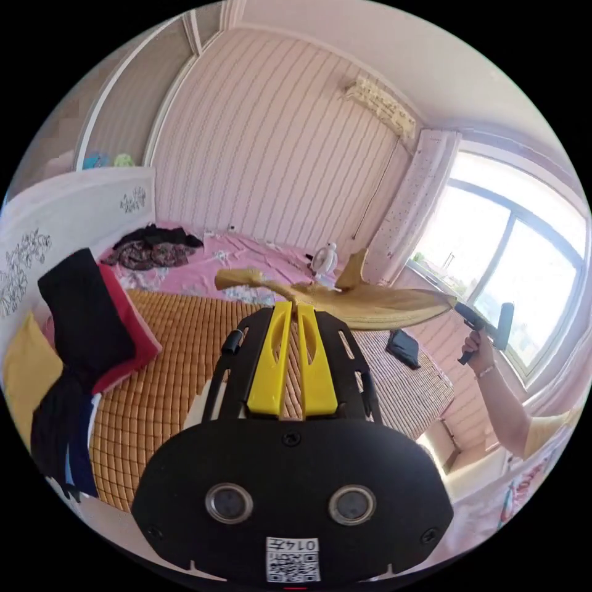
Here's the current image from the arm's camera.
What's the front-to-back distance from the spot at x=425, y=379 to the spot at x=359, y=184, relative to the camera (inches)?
32.1 in
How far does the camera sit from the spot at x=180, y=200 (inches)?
51.4 in
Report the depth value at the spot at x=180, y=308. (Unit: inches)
26.3 in
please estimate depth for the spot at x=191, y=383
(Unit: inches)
17.6 in
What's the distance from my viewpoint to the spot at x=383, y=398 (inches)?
26.2 in
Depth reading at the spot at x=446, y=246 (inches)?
59.6 in
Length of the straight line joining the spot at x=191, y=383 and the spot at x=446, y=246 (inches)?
96.9 in
